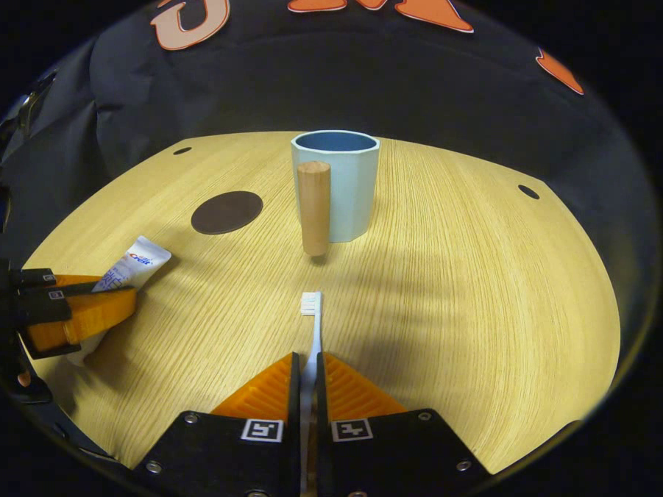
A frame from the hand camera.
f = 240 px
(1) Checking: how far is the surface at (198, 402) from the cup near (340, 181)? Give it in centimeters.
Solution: 21.9 centimeters
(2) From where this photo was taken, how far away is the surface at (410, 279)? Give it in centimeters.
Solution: 20.5 centimeters
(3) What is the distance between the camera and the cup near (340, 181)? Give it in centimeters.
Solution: 18.7 centimeters
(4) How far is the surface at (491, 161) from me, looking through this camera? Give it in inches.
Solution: 19.2 inches
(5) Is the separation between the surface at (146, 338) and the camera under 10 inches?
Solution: yep
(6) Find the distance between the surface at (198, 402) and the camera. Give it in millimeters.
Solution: 108 millimeters
